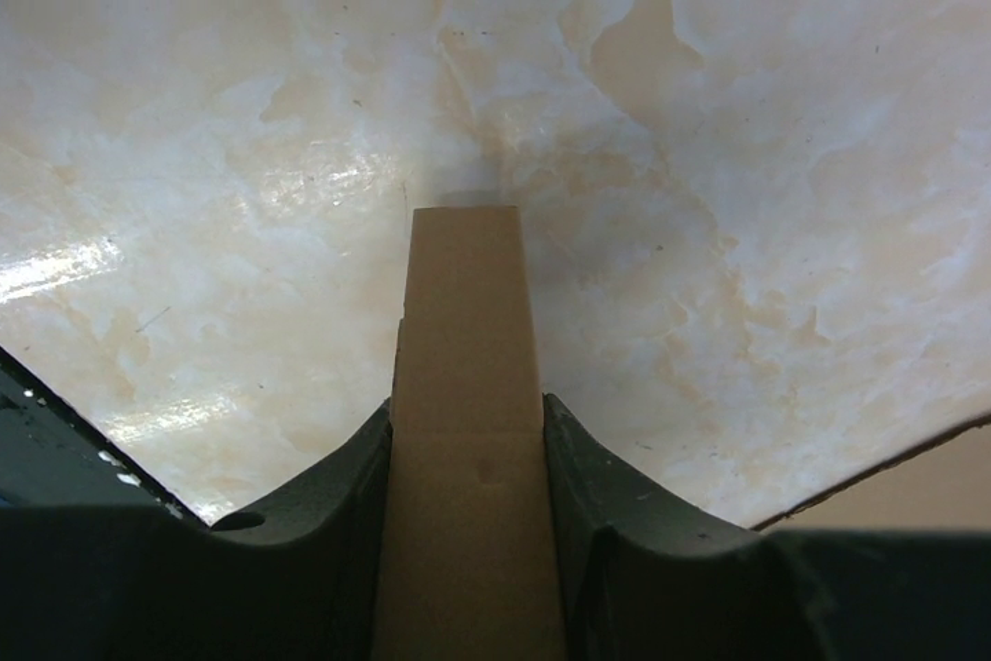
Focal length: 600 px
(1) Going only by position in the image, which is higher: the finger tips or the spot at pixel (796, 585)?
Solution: the finger tips
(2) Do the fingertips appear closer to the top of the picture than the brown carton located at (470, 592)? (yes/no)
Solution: yes
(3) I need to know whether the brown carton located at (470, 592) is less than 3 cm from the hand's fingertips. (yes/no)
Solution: no
